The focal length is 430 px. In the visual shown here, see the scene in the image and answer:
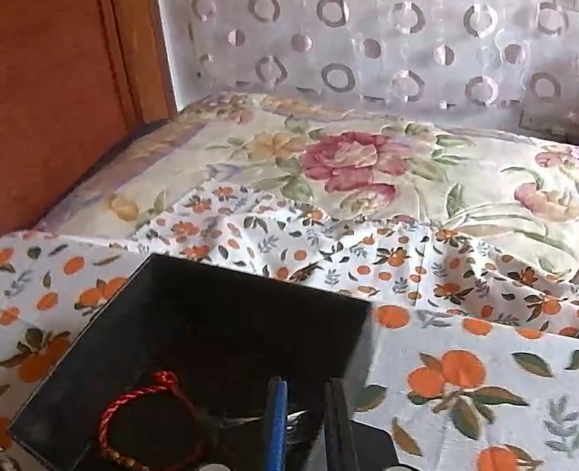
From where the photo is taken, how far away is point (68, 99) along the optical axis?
99.5 cm

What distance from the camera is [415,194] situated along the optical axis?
0.872m

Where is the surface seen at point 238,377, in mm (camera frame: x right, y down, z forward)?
(-28, 76, 224)

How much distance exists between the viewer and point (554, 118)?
63.14 inches

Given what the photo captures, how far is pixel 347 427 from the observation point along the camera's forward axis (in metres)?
0.091

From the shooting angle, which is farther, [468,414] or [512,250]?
[512,250]

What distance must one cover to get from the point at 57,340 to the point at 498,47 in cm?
188.4

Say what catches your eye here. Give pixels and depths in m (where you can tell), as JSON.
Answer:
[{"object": "box", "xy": [196, 332], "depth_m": 0.239}, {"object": "orange-print cloth", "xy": [553, 444], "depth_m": 0.168}, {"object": "red cord bracelet", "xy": [147, 430]}]

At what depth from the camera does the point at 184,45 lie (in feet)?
6.741

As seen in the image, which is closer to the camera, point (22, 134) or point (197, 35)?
point (22, 134)

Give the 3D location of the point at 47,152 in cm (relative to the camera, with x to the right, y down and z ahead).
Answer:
(-61.1, -22.4, 96.0)

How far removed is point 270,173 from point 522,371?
0.833m

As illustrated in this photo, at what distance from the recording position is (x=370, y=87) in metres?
1.889

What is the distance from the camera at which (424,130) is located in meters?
1.116

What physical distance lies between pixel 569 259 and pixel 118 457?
2.496ft

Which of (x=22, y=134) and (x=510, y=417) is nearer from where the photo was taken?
(x=510, y=417)

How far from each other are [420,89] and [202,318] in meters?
1.842

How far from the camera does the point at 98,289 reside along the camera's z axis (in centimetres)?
30.3
